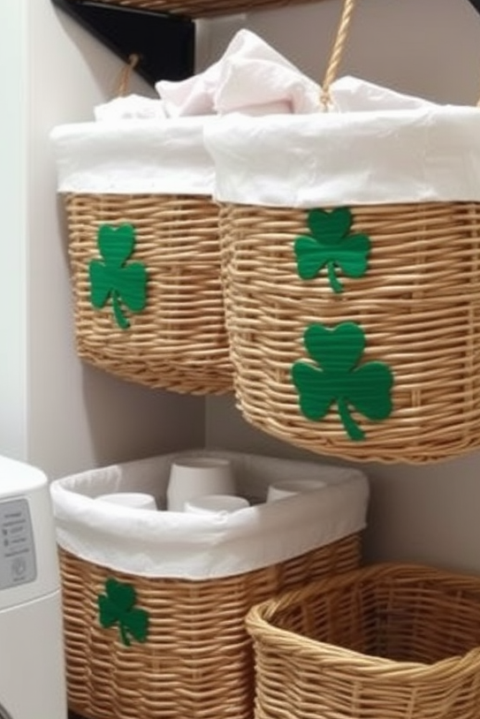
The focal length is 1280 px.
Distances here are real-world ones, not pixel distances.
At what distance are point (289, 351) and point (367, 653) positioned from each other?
0.61 metres

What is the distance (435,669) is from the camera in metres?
1.39

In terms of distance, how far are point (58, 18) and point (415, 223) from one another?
76 cm

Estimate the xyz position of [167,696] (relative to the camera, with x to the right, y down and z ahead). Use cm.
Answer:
(-9, 43, 160)

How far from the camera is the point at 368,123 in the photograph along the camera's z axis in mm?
1284

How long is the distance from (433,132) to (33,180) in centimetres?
71

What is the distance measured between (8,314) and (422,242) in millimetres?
750

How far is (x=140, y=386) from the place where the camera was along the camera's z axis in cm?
198

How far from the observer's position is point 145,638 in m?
1.60

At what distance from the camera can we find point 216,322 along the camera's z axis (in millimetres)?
1604

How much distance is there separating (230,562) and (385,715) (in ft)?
0.91

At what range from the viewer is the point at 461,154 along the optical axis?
1294mm

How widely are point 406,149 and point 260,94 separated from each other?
262 millimetres

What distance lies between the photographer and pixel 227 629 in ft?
5.13

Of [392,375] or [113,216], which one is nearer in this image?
[392,375]

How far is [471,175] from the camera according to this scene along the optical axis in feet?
4.27

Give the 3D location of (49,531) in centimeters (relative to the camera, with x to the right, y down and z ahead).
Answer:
(-22, 20, 146)

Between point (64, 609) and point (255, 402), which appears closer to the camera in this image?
point (255, 402)

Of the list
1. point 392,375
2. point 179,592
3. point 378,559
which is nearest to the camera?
point 392,375

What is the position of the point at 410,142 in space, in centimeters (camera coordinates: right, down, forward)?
(17, -21, 128)

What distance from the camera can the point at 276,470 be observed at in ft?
6.20

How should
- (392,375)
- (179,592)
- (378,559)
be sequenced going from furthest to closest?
(378,559) → (179,592) → (392,375)

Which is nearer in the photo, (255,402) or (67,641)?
(255,402)
